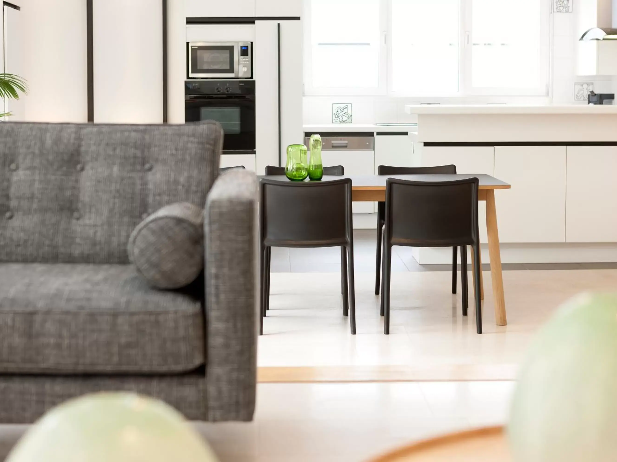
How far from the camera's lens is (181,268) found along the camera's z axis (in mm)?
1985

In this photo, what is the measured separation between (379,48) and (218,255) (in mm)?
6231

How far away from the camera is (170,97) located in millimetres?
6776

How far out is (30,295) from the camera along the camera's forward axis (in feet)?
6.35

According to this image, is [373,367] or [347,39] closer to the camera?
[373,367]

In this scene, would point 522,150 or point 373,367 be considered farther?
point 522,150

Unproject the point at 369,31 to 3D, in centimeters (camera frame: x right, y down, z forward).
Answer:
(59, -195, 777)

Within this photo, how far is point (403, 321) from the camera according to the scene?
3.85m

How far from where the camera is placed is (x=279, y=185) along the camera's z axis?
3.59m

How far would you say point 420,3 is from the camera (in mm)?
7736

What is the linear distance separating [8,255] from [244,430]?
90 centimetres

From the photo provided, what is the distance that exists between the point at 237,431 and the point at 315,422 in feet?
0.73

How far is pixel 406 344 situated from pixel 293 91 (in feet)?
12.0

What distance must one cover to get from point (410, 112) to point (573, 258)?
60.9 inches

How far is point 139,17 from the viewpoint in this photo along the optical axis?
6603 mm

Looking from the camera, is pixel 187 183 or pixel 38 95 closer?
pixel 187 183

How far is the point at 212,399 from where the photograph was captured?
1.94m

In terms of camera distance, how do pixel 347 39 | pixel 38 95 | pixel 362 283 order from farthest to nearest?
pixel 347 39 > pixel 38 95 > pixel 362 283

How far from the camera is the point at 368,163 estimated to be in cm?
709

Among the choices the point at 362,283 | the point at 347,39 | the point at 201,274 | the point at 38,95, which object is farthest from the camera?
the point at 347,39

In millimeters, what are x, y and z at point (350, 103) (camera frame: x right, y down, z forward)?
(404, -1237, 7758)

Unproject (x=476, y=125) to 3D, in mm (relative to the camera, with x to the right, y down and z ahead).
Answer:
(1119, -701, 5314)

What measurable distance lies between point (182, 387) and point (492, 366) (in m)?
1.27
